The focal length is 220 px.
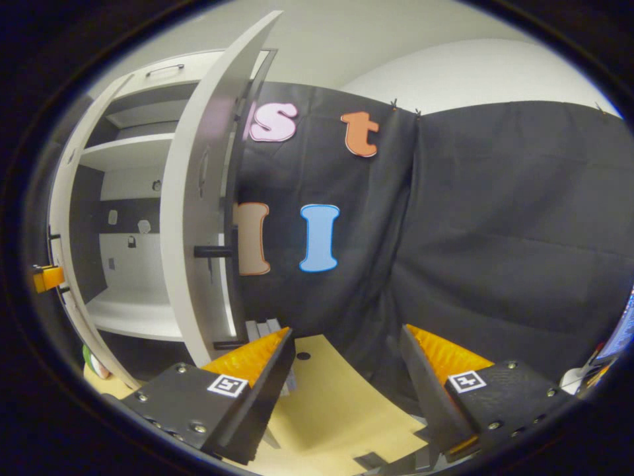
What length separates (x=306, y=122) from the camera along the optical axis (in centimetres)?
80.1

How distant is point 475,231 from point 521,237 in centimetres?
20.0

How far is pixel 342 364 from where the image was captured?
0.683 metres

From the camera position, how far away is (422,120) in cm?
89.9

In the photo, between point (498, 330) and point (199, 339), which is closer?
point (199, 339)

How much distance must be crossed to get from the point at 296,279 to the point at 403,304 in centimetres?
55.9

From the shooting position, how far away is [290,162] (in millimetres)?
793

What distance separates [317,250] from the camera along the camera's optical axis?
2.965 ft

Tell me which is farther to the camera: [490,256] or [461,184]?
[461,184]

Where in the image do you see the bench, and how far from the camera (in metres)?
(331,403), 0.468 metres

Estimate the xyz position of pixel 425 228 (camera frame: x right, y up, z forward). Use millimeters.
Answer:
(495, 53, 875)

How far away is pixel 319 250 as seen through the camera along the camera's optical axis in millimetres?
909

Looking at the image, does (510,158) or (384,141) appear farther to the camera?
(384,141)

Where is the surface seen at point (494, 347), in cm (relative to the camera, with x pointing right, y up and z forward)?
(66.4, -48.4, 48.8)

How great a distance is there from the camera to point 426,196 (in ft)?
2.881

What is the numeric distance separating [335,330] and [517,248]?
0.966 metres

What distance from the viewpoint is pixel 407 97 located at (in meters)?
1.113

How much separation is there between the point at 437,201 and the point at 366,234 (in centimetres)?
37.5
